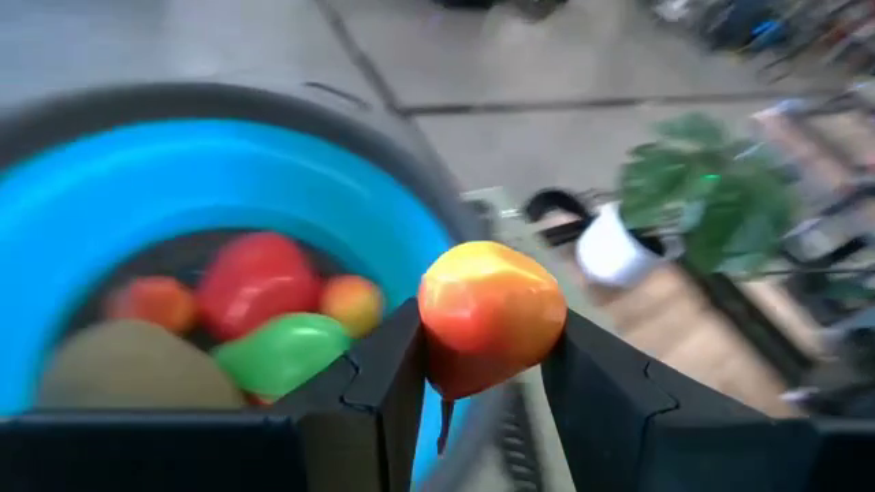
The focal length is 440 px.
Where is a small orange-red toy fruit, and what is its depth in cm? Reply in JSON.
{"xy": [488, 315], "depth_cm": 8.1}
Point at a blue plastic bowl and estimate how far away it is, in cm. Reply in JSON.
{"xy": [163, 172], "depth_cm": 19.6}
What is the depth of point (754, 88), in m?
4.91
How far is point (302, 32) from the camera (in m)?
2.42
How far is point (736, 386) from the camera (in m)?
0.55
